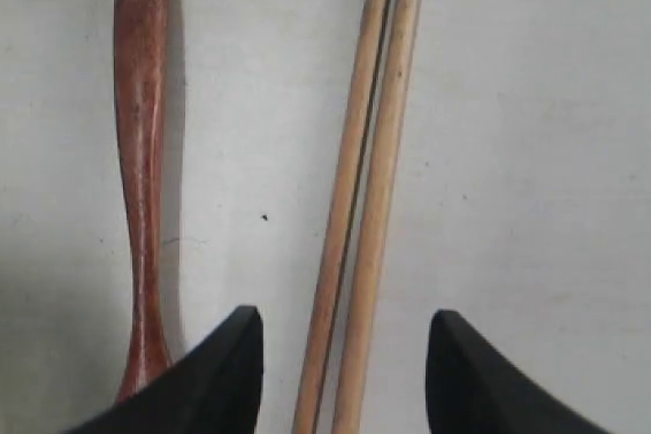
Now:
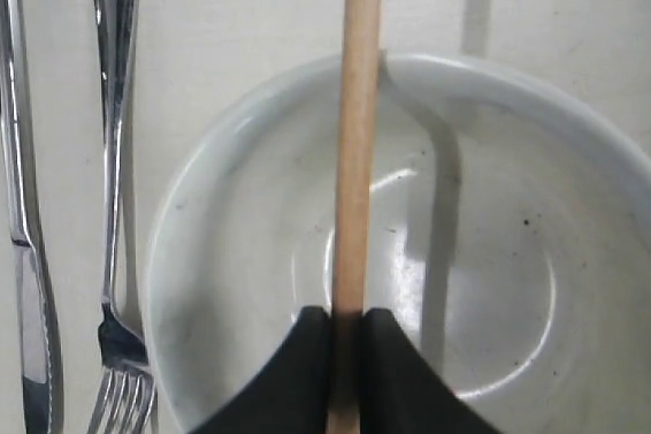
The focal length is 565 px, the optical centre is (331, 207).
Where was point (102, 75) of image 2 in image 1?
out of view
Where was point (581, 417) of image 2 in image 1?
out of view
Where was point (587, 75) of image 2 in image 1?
[18, 242]
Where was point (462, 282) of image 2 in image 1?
out of view
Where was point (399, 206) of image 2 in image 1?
out of view
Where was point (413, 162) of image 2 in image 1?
out of view
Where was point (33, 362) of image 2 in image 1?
out of view
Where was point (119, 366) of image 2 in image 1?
out of view
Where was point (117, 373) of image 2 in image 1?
out of view
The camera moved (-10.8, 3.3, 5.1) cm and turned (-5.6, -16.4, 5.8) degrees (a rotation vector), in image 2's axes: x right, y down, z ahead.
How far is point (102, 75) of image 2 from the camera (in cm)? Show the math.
In image 1: out of view, so can't triangulate
Depth: about 20.1 cm
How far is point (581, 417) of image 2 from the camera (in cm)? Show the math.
In image 1: out of view, so can't triangulate
Depth: about 14.9 cm
